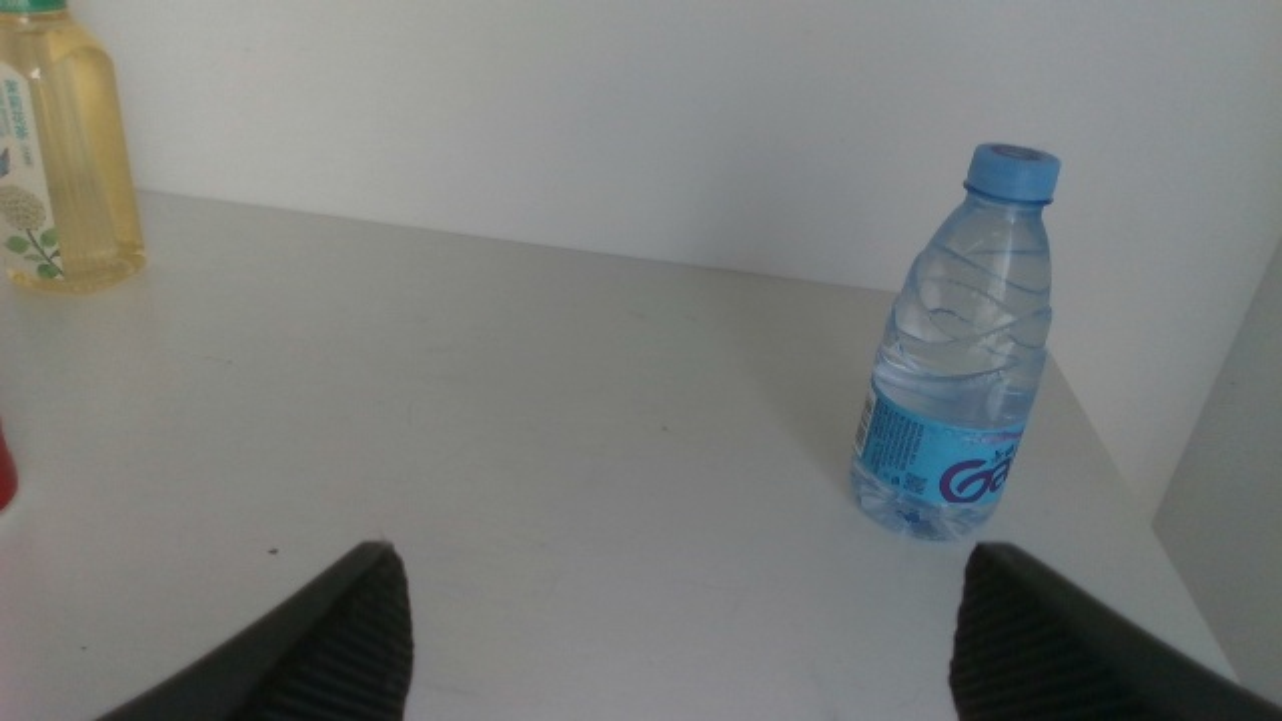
Give me a length estimate for the bottle at (x=968, y=323). (in centimetres) No need to be exact. Format: JSON
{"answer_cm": 16}
